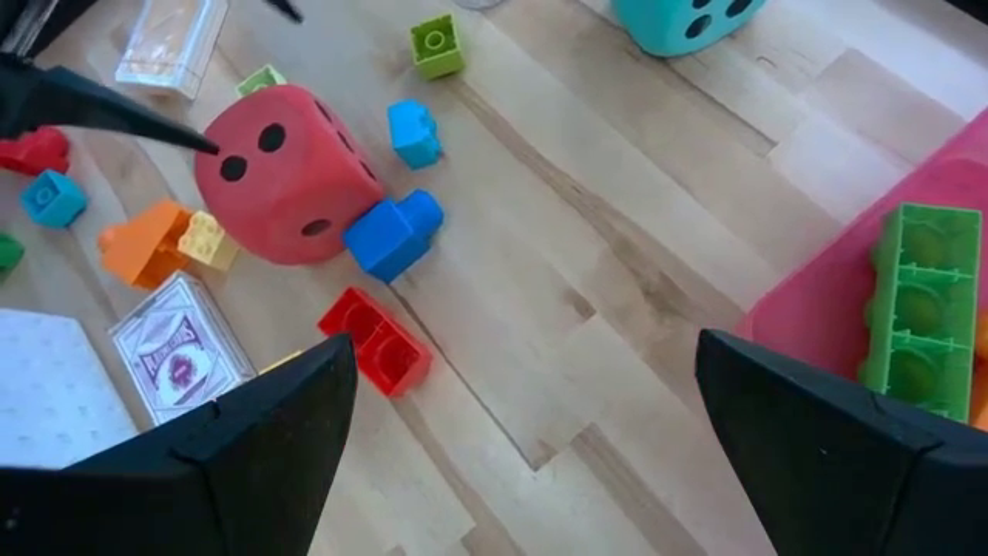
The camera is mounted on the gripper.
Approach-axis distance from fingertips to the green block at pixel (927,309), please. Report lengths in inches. approx. 4.6 in
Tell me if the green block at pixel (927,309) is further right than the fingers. yes
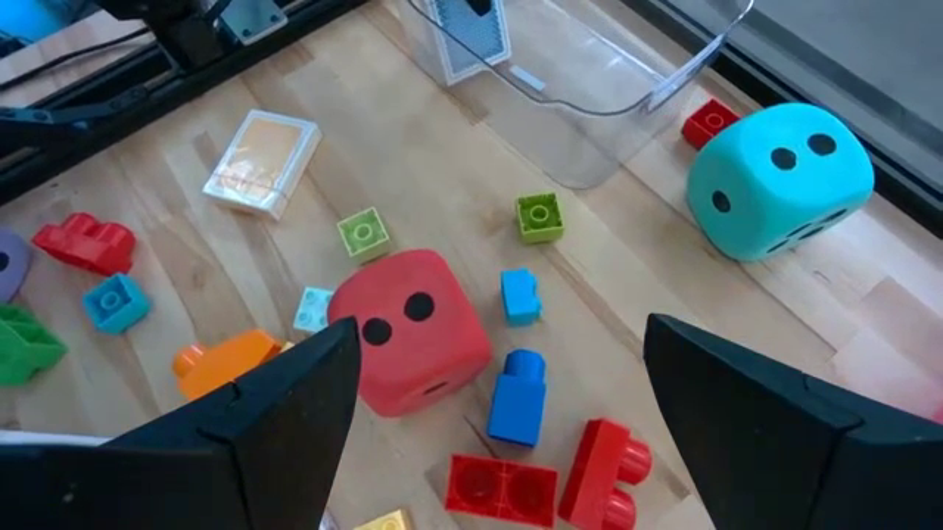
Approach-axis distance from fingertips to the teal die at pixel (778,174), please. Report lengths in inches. approx. 8.0 in
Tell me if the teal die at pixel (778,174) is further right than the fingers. yes
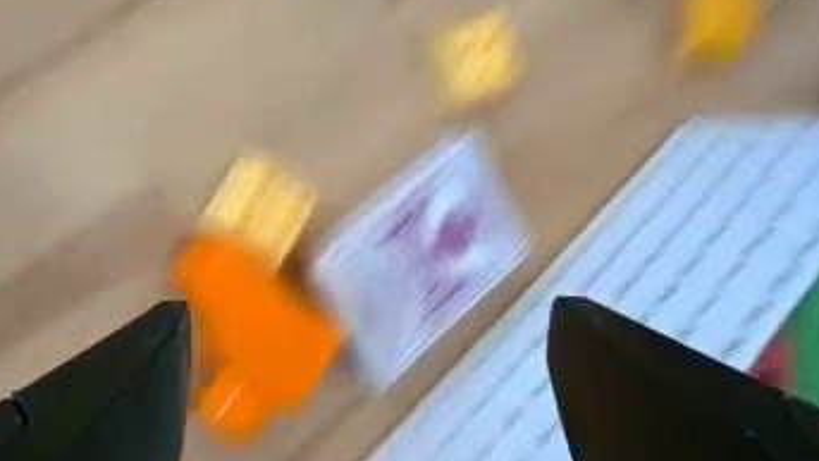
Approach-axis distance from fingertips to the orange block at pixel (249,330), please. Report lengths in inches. approx. 5.9 in
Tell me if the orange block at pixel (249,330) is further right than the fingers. no
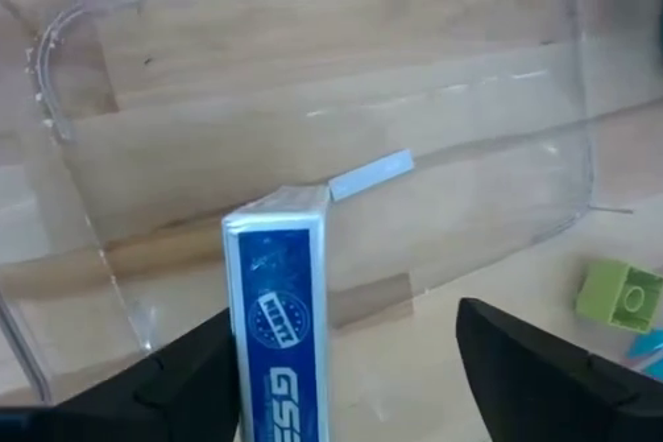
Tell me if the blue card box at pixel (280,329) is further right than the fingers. no
